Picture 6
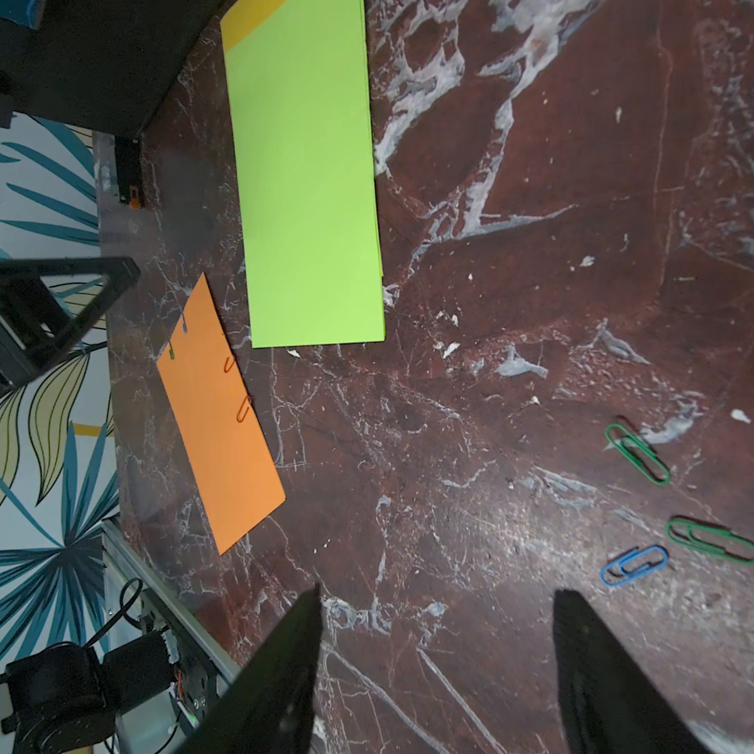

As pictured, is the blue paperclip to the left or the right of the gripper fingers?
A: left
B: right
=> B: right
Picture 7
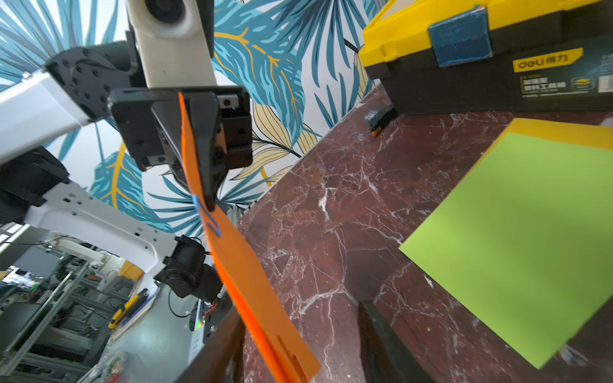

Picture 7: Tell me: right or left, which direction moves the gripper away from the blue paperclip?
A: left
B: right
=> B: right
